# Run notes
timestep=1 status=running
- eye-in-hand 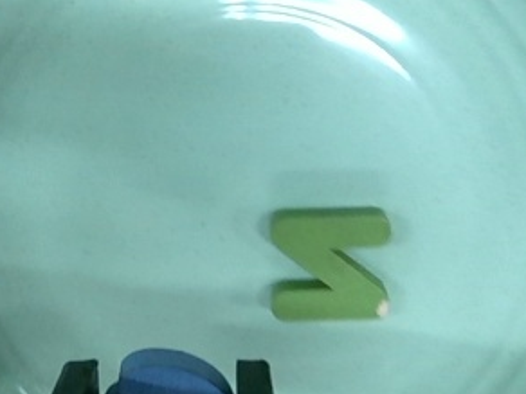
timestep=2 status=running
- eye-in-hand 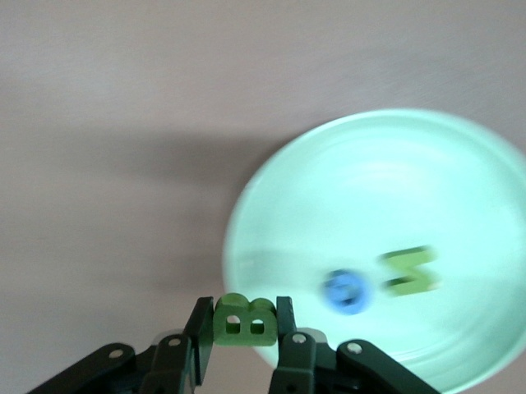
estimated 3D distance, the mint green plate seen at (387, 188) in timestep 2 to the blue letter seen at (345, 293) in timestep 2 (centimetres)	8
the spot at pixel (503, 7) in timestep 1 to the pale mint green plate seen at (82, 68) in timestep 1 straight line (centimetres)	11
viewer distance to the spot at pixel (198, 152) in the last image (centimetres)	22
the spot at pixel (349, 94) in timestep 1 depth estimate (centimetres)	18
